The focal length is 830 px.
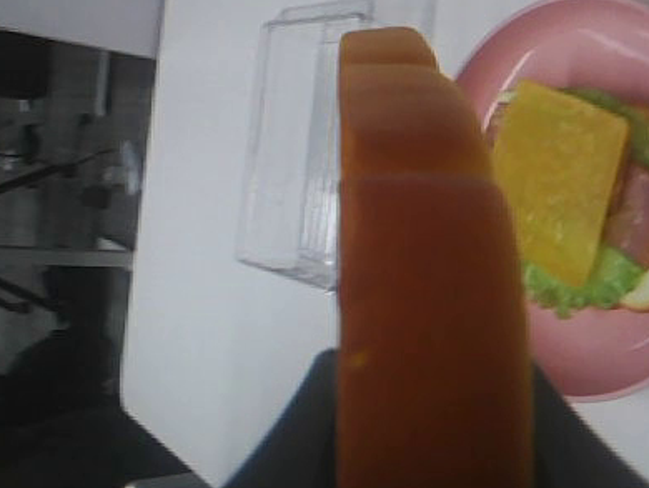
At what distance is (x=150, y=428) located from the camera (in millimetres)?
865

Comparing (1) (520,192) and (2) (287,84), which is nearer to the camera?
(1) (520,192)

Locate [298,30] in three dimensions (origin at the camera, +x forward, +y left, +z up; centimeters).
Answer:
(64.0, 2.0, 16.5)

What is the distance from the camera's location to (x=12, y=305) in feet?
10.366

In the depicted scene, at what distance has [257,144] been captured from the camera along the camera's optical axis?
642 millimetres

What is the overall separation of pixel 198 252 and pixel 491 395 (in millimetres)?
733

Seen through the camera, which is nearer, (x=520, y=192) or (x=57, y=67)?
(x=520, y=192)

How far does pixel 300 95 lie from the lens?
0.655 metres

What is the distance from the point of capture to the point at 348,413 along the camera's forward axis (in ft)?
0.261

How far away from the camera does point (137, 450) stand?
6.656ft

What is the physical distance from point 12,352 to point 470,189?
3.633 metres

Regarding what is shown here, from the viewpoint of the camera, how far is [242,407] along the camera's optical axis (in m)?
0.718

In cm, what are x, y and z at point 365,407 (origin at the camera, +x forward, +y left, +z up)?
(7.9, -0.4, -1.5)

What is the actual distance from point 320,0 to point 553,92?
0.293 meters

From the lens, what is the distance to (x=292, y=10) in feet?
2.081

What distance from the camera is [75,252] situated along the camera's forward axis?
2545 mm

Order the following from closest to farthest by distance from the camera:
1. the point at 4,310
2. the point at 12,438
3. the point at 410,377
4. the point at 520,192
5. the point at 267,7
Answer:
the point at 410,377 < the point at 520,192 < the point at 267,7 < the point at 12,438 < the point at 4,310

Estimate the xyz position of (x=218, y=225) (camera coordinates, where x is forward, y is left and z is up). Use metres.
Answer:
(0.769, 0.095, 0.017)

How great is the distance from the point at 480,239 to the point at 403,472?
24 mm

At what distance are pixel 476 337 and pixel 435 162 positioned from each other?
26mm

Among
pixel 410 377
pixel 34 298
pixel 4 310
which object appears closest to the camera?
pixel 410 377

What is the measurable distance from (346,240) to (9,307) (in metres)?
3.330

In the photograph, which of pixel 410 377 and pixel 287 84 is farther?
pixel 287 84
